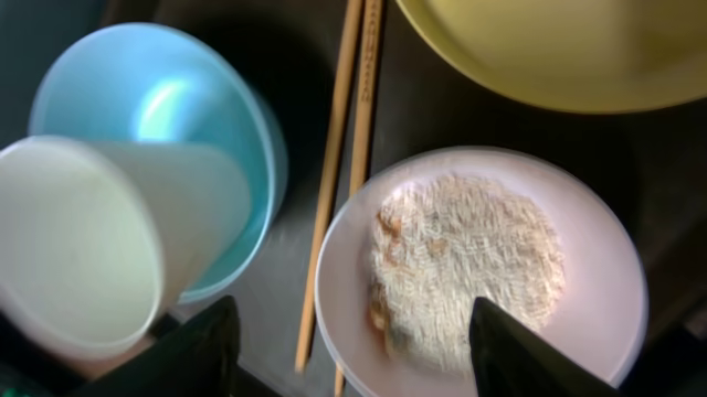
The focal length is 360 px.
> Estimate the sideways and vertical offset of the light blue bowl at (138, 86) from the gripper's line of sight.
Left 10.5 centimeters, then up 4.8 centimeters
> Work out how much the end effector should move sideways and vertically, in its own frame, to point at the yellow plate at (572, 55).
Right 9.5 centimeters, then up 6.3 centimeters
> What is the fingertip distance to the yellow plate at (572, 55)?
14.7 centimeters
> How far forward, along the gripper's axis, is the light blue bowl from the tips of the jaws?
11.0 centimeters
